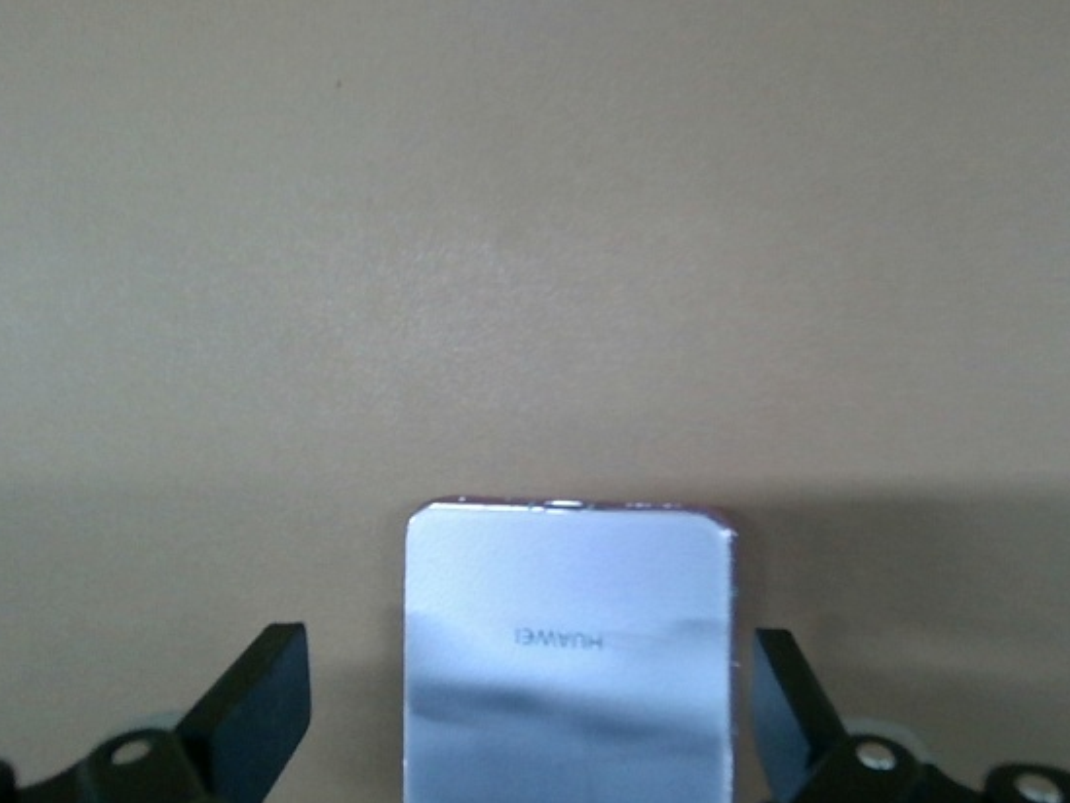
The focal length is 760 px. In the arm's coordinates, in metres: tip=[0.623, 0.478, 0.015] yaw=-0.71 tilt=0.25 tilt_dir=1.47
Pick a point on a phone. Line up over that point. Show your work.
Phone: at (568, 685)
Going straight down, the gripper lands at: (538, 647)
Error right in the picture ~ 0.006 m
Error up in the picture ~ -0.008 m
Picture right, in the arm's axes = (cos(yaw), sin(yaw)) = (cos(-0.71), sin(-0.71)) = (0.758, -0.652)
Picture up, in the arm's axes = (-sin(yaw), cos(yaw)) = (0.652, 0.758)
Move = error right * picture right + error up * picture up = 0.006 * (0.758, -0.652) + (-0.008) * (0.652, 0.758) = (-0.001, -0.010) m
New position = tip + move = (0.623, 0.478) + (-0.001, -0.010) = (0.622, 0.468) m
Length of the move = sqrt((-0.001)**2 + (-0.010)**2) = 0.010 m
Lined up already (within 0.02 m)? 0.010 < 0.02, so yes
